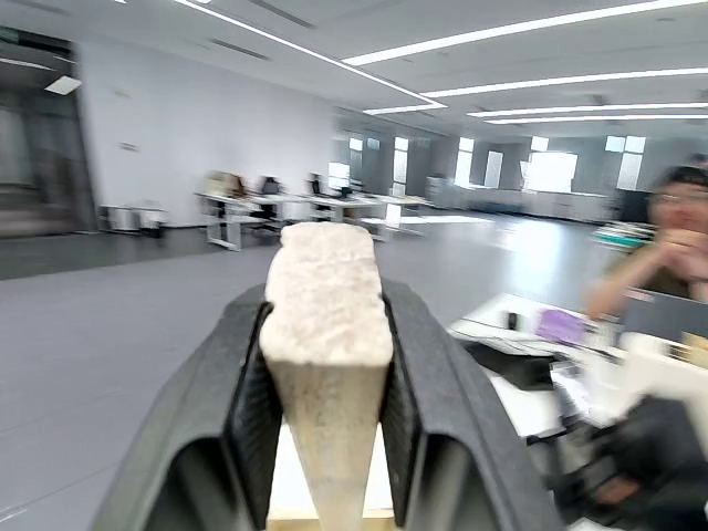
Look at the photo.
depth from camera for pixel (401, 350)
61 mm

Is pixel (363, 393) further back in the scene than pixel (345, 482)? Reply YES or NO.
NO

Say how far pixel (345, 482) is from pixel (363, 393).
46 mm

